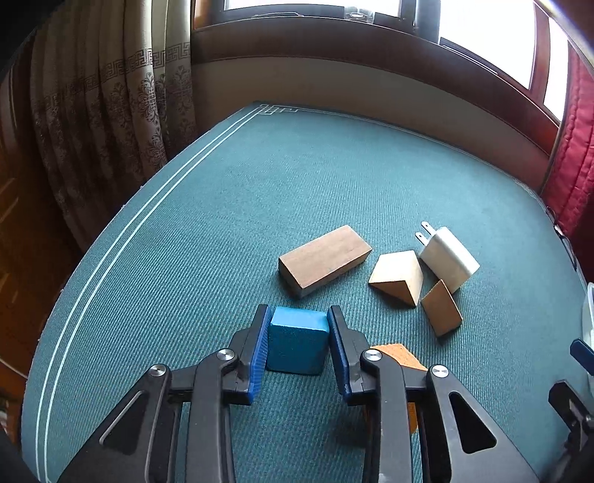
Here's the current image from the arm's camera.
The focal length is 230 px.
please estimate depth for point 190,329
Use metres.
0.120 metres

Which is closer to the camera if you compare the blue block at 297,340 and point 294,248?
The blue block at 297,340

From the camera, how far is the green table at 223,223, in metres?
0.178 metres

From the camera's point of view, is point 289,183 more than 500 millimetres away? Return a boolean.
False

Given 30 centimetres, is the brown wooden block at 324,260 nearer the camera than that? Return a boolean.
True

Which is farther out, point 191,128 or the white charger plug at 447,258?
Point 191,128

